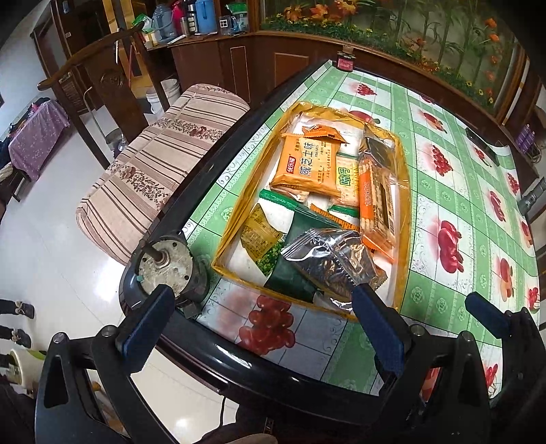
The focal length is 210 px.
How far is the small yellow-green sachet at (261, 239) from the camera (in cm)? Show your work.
True size ≈ 3.7 cm
Edge pixels: (247, 252), (275, 229)
Size in pixels = √((275 - 247)² + (252 - 229)²) = 36 px
Depth = focal length × true size / size in pixels = 210 × 3.7 / 36 = 21.6 cm
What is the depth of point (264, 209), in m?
0.248
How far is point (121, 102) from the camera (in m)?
0.550
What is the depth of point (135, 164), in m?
0.573
